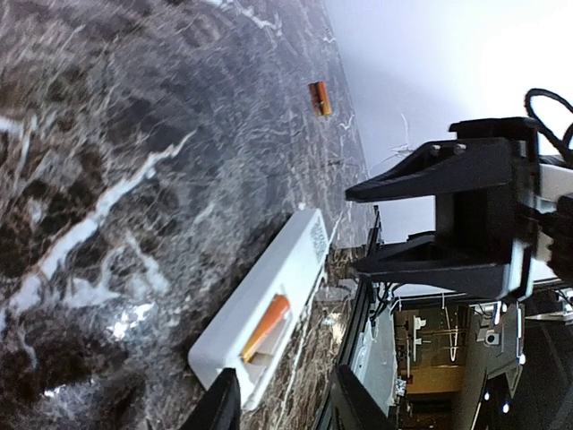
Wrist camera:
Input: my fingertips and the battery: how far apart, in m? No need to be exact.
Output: Roughly 0.04 m
